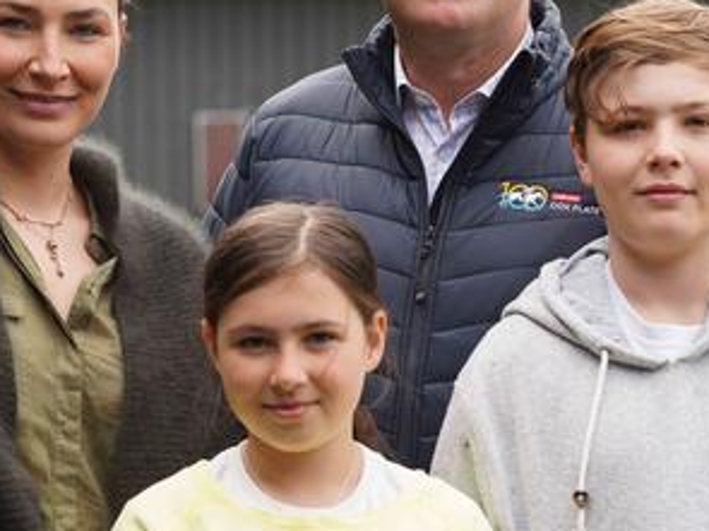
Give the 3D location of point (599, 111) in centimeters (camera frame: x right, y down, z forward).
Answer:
(39, -24, 340)

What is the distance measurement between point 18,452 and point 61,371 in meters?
0.15

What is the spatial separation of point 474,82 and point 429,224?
30 centimetres

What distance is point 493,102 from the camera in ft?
13.0

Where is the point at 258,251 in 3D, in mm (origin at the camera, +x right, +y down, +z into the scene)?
(-143, -21, 3196)

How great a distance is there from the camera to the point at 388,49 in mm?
4170

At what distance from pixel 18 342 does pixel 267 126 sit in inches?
44.9

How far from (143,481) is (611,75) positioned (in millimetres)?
978

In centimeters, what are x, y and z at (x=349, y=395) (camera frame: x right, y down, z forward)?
(-1, 19, 314)

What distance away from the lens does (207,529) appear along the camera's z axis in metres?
3.05

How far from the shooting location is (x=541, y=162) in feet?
13.0

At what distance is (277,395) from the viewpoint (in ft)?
10.1

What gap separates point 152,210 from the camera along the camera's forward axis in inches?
147

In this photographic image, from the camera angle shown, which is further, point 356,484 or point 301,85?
point 301,85

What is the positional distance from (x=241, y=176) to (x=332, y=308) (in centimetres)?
123

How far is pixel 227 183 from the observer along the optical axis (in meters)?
4.42

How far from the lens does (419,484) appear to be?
10.5 feet

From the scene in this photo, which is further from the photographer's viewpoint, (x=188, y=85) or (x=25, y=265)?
(x=188, y=85)

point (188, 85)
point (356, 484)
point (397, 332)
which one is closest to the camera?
point (356, 484)

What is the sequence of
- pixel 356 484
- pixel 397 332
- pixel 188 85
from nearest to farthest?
pixel 356 484
pixel 397 332
pixel 188 85

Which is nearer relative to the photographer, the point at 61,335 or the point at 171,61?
the point at 61,335

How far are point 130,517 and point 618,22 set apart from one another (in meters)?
1.13

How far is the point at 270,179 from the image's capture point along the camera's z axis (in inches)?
166
